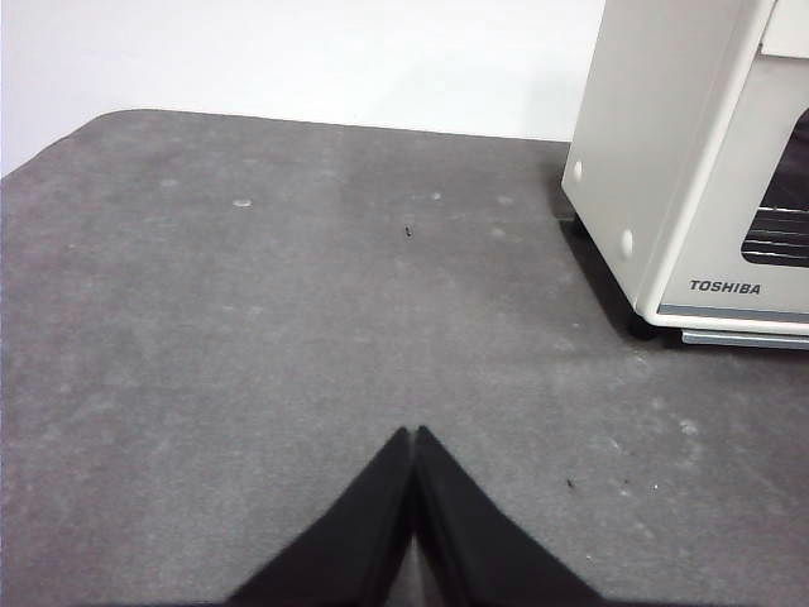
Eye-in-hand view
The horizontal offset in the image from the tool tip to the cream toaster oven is 5.5 inches to the right.
